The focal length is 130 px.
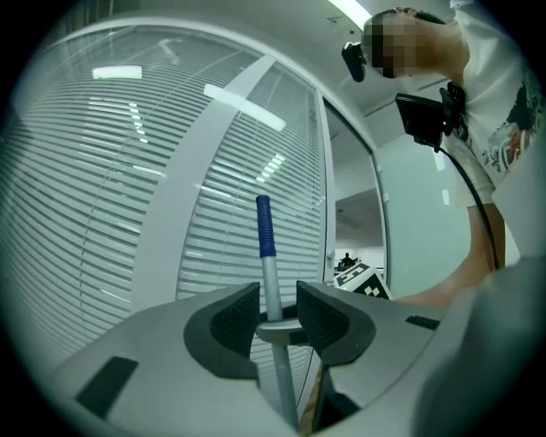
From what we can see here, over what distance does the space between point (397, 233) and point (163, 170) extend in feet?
4.917

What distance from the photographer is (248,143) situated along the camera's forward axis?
34.7 centimetres

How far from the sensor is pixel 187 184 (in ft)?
0.767

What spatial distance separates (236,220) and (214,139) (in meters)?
0.222

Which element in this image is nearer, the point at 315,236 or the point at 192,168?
the point at 192,168

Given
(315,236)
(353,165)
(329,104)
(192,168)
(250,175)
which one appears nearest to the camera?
(192,168)

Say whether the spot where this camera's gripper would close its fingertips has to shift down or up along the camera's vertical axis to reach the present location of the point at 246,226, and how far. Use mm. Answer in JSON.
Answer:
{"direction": "up", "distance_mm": 32}

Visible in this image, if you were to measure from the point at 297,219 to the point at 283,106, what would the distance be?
0.533 metres

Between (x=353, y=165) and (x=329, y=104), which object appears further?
(x=353, y=165)

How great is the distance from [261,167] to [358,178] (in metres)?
2.128

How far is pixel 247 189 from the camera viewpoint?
12.58 inches

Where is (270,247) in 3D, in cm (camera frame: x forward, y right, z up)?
(23.0, -1.2, -5.4)

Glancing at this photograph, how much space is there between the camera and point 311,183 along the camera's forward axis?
1.504 ft

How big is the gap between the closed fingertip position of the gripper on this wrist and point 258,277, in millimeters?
205

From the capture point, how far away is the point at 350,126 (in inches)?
40.92

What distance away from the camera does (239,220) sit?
292mm

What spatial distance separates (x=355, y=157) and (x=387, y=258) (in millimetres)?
1776

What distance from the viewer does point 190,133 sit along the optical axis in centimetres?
25.1

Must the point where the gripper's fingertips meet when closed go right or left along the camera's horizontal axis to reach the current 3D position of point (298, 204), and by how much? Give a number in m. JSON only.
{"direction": "right", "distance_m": 0.057}

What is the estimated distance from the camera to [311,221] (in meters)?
0.418

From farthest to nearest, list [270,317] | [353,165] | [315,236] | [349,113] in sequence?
1. [353,165]
2. [349,113]
3. [315,236]
4. [270,317]

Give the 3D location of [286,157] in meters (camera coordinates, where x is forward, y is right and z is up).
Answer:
(0.417, 0.030, 0.206)

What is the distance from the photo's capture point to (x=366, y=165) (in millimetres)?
1793

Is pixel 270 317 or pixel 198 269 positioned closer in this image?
pixel 270 317

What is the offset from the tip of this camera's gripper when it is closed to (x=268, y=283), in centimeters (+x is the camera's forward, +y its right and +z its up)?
(9.2, -2.3, -5.9)

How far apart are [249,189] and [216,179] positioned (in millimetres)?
85

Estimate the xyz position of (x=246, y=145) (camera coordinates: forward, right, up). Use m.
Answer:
(0.342, -0.089, 0.210)
